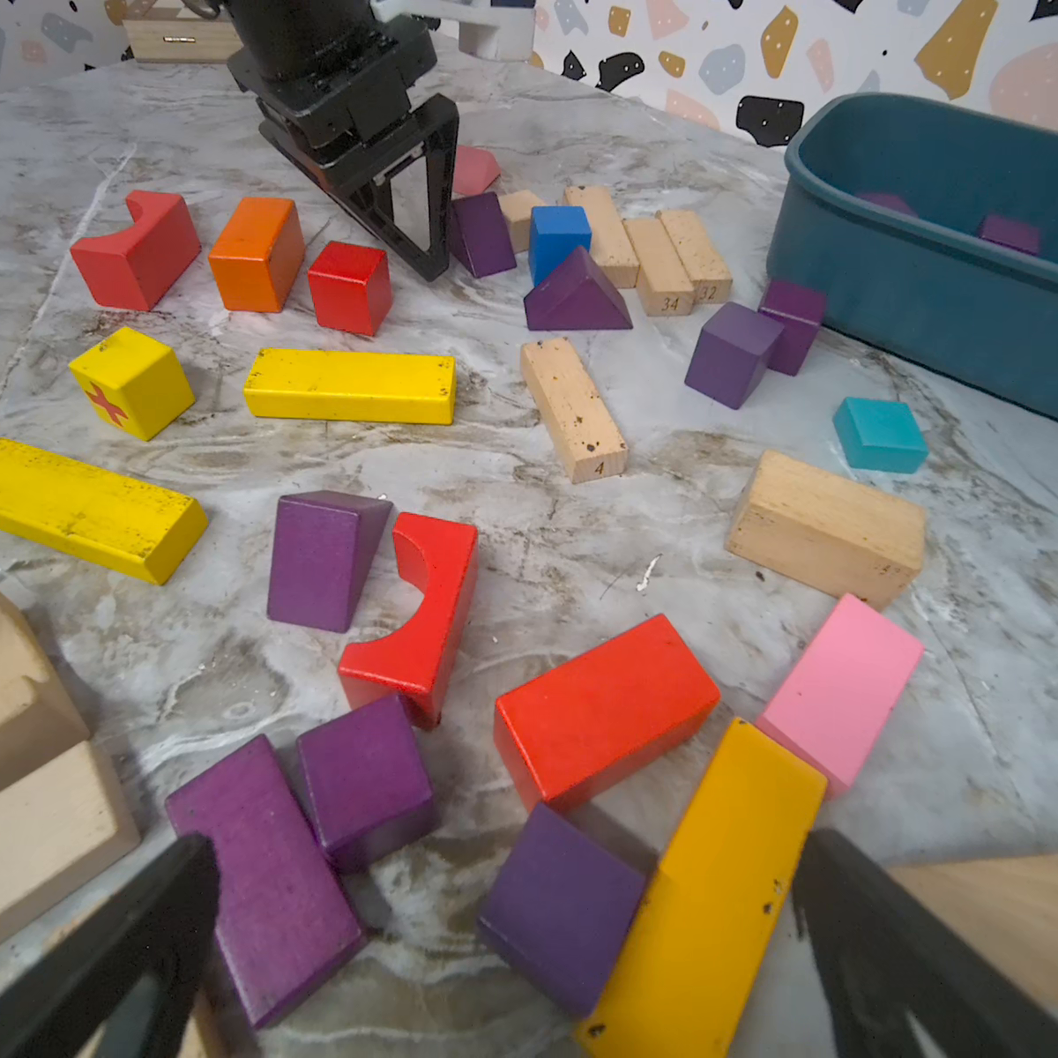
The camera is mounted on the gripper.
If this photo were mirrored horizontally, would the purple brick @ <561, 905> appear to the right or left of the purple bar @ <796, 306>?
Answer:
right
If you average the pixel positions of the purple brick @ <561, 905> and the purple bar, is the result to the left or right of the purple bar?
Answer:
left
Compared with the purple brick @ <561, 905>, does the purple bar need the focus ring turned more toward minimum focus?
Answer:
no
